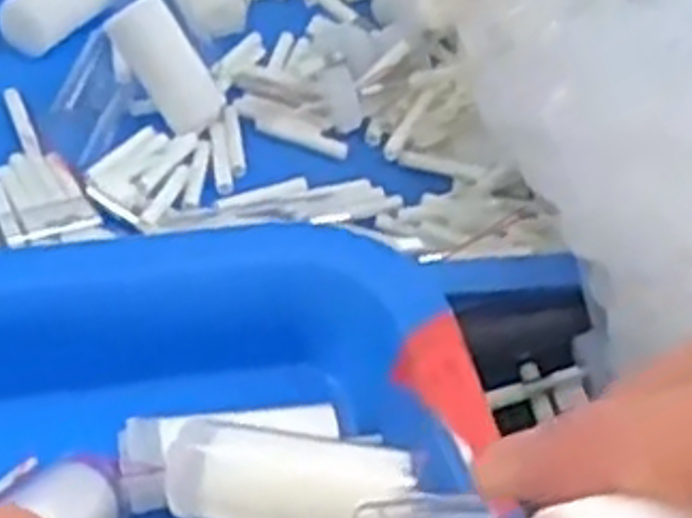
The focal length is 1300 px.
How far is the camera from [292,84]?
424 mm

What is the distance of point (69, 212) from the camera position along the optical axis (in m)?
0.37

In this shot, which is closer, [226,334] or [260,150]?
[226,334]

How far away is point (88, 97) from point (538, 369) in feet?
0.52

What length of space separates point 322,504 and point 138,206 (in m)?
0.13

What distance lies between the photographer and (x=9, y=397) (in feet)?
1.03

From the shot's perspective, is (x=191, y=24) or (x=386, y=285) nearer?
(x=386, y=285)

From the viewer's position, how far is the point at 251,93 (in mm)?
420

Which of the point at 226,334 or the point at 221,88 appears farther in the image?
the point at 221,88

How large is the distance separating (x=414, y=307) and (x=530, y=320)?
8.3 cm

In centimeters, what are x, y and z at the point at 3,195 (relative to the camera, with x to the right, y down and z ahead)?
(-9.7, -1.8, 36.9)

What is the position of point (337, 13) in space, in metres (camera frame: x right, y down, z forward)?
(-0.003, -0.087, 0.458)

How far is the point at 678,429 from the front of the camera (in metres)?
0.17

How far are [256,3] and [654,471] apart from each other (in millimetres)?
327

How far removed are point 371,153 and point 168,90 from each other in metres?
0.07

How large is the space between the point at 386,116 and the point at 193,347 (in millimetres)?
128

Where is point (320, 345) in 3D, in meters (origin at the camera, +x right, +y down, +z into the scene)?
(-0.006, 0.021, 0.321)

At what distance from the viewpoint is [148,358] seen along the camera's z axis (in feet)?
1.05

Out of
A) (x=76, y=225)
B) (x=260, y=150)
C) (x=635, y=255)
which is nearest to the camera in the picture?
(x=635, y=255)

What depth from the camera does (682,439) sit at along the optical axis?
17.3cm

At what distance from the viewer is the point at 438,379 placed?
29.2 cm

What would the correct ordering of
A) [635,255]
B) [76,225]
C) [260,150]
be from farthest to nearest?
[260,150] > [76,225] > [635,255]

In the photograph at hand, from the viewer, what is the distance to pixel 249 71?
0.42m
